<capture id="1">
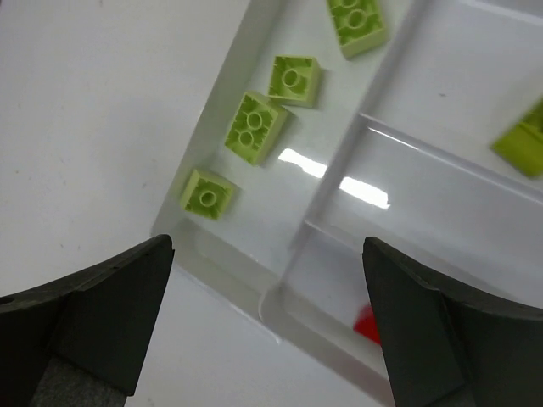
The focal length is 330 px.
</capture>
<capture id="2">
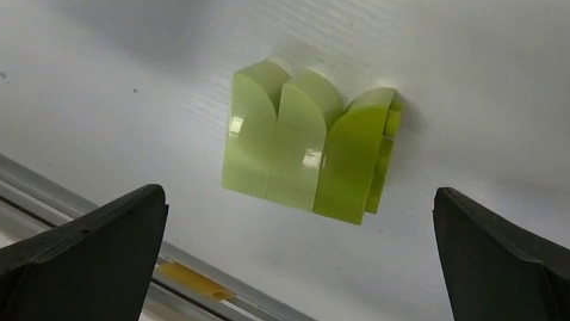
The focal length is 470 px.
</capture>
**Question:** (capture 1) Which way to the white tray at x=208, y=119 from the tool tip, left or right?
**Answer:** left

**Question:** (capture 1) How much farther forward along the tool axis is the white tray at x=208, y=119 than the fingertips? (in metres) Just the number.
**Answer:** 0.129

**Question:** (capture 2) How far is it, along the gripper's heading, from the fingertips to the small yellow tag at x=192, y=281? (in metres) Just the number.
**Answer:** 0.021

